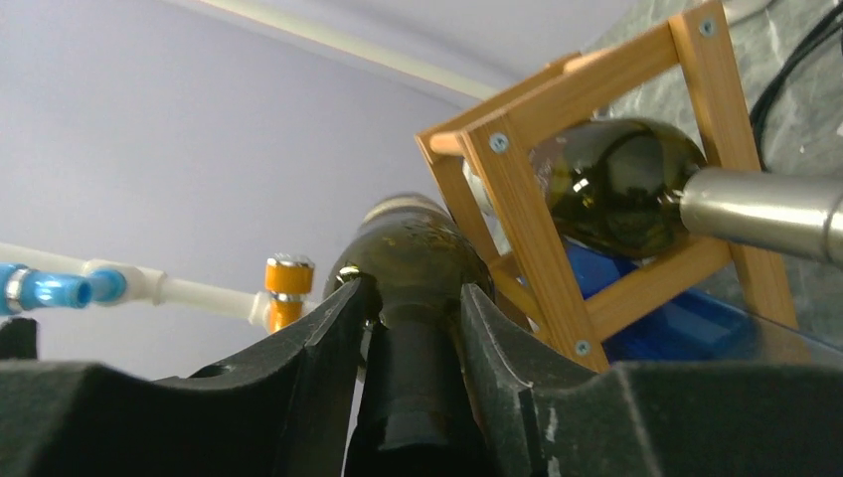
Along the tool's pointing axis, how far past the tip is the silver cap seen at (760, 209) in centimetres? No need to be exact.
2

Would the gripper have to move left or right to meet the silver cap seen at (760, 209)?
right

